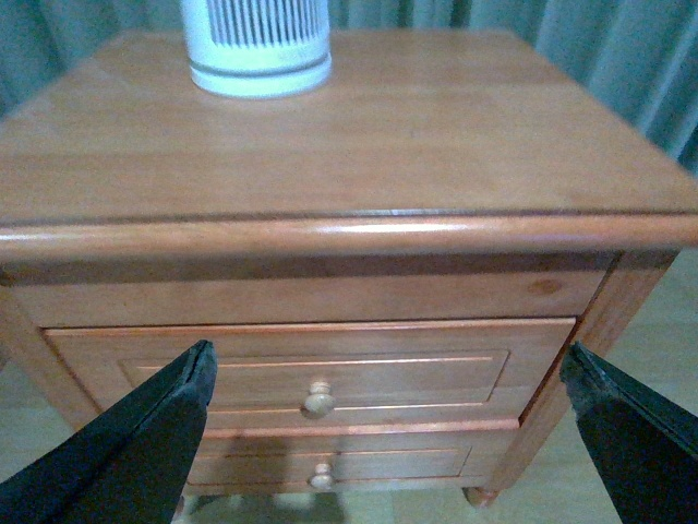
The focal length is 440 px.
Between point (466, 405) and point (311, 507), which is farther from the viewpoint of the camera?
point (311, 507)

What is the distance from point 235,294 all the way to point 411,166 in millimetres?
131

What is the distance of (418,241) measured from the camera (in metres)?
0.222

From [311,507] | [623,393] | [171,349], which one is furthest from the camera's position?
[311,507]

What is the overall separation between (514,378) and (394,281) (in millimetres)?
154

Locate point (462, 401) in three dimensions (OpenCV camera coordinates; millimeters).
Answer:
(96, 111, 364)

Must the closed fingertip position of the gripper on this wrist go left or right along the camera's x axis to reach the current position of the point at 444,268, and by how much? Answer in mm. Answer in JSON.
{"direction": "right", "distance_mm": 47}

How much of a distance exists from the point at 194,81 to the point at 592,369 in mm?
374

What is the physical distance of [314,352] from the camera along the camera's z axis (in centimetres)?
30.7

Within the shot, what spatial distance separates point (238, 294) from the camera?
10.35 inches

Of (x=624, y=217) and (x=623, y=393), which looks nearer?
(x=623, y=393)

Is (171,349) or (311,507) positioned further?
(311,507)

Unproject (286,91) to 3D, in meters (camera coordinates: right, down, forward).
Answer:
(-0.051, -0.145, 0.356)

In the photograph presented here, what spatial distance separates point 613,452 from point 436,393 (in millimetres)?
276

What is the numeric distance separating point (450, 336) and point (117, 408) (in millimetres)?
251

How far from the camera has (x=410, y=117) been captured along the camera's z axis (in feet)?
1.061

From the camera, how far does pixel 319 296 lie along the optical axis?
26.6 centimetres

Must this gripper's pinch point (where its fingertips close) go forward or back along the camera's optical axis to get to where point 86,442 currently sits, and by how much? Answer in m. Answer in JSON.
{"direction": "back", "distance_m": 0.033}

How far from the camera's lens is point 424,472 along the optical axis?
47.7 cm

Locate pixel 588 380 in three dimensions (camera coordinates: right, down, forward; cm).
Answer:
(5.1, 2.4, 9.2)

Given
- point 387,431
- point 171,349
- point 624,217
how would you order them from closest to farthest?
1. point 624,217
2. point 171,349
3. point 387,431

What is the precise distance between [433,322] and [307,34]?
24.5cm

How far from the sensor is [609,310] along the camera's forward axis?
0.285m

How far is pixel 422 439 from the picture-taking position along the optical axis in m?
0.407

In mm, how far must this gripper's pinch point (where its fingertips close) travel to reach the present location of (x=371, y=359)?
220

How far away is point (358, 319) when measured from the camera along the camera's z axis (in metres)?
0.284

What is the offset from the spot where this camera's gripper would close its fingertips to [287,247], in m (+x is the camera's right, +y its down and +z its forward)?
(-0.040, -0.032, 0.118)
